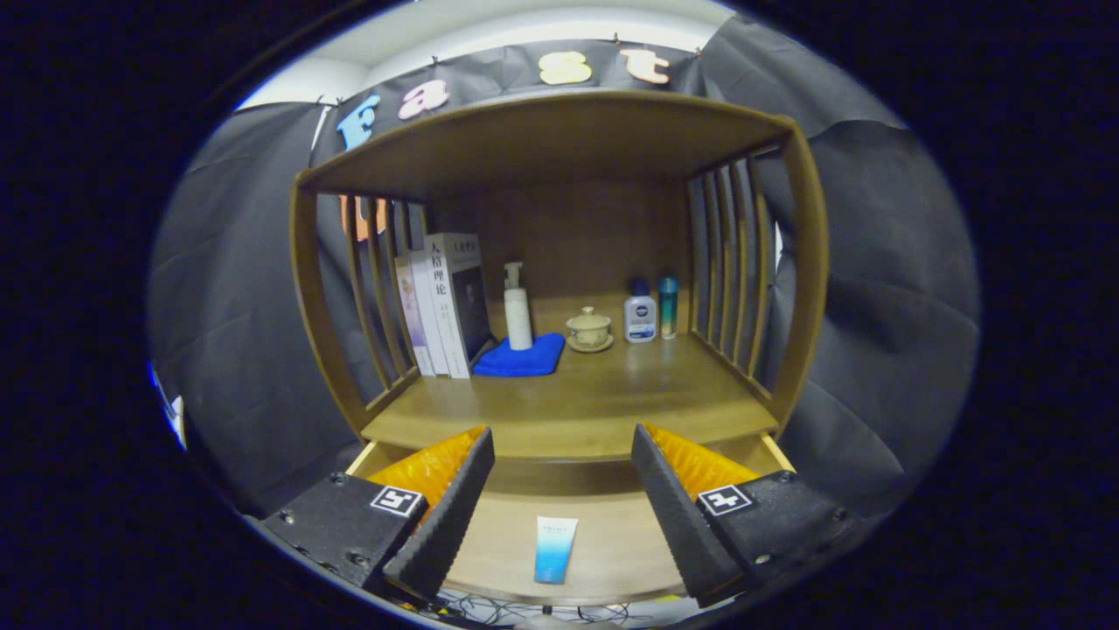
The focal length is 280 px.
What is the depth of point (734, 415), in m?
0.271
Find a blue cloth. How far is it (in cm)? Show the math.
Position in the image: (507, 361)
Edges: (477, 362), (560, 352)
Apparent size = √((560 − 477)² + (362 − 352)²) = 84 px
Real size ≈ 14.3 cm
Depth = focal length × real size / apparent size = 280 × 14.3 / 84 = 47.7 cm
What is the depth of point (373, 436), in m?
0.263
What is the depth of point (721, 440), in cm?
23.7
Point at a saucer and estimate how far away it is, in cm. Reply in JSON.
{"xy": [580, 348], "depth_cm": 50.6}
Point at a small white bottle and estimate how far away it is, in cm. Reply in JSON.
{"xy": [639, 309], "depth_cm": 50.7}
